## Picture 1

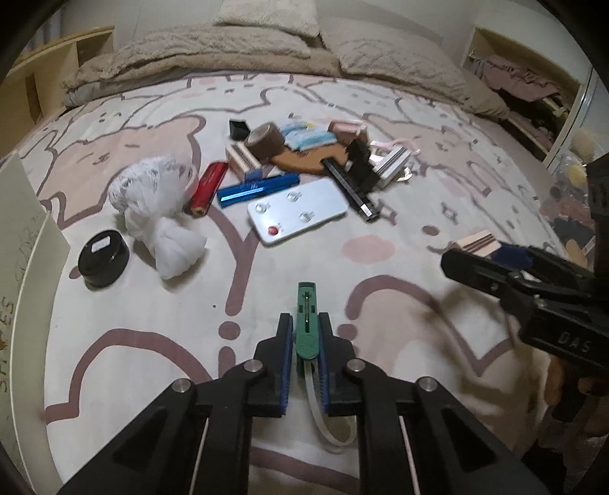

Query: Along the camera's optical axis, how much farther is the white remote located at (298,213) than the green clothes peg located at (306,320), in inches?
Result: 3.2 inches
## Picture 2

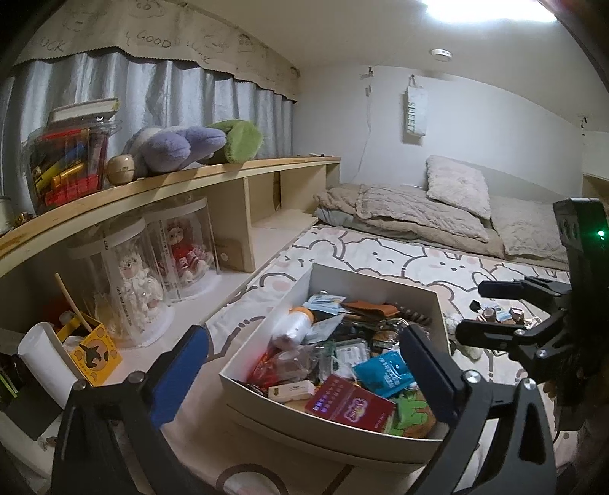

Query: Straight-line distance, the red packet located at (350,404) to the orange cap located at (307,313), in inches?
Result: 7.3 inches
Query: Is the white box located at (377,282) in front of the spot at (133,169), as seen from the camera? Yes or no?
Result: no
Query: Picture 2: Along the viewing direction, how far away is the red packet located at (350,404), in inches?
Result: 8.7 inches
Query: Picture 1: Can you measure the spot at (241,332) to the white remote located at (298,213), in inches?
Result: 4.1 inches
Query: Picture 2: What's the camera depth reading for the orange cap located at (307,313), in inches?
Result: 15.3 inches
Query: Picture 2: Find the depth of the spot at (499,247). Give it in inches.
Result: 32.5 inches
